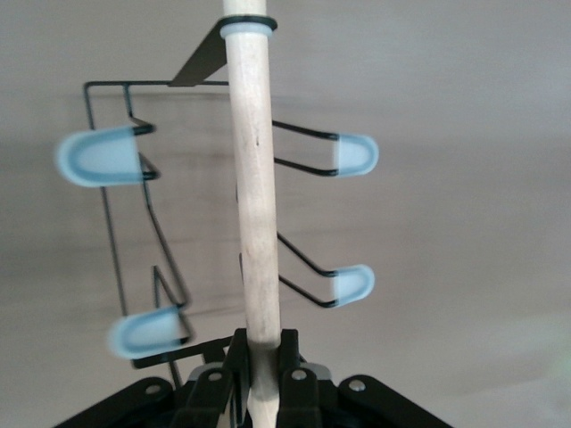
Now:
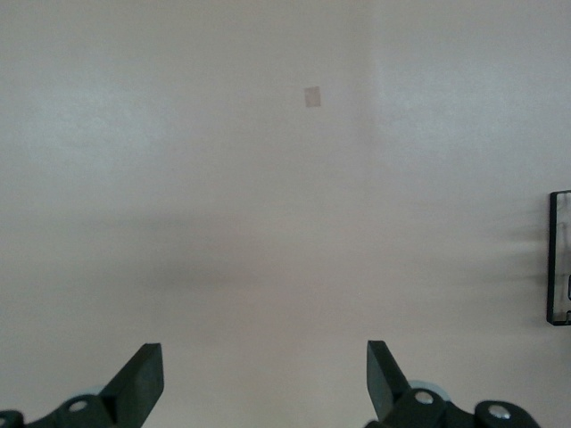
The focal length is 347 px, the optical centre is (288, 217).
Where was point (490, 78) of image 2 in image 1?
out of view
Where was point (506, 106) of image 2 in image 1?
[478, 14]
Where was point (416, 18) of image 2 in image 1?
out of view
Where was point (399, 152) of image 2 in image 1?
[335, 68]
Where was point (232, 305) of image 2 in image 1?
[63, 319]
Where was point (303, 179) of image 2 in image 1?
[181, 104]
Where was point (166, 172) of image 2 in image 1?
out of view
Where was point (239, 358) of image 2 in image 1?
[86, 395]
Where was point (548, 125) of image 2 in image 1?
[517, 50]
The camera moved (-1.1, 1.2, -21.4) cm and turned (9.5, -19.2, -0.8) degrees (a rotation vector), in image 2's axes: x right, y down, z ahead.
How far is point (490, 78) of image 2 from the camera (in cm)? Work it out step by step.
Match in image 1: out of view, so can't triangulate
Depth by eye ≈ 52.3 cm
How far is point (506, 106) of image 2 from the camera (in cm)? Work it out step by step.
Match in image 1: (478, 14)
Lens distortion: small
Corrected for the turn = (478, 14) rotated by (-9.5, 19.2, 0.8) degrees = (644, 44)
Disparity in x = 644 − 506 = 138 px
Pixels from centre = 644 − 288 = 356 px
Depth = (focal length × move right − pixels from centre × move ahead) / disparity = (347 × (-1.1) − 356 × (-21.4)) / 138 = (-381.7 − (-7618.4)) / 138 = 7236.7 / 138 = 52.4 cm
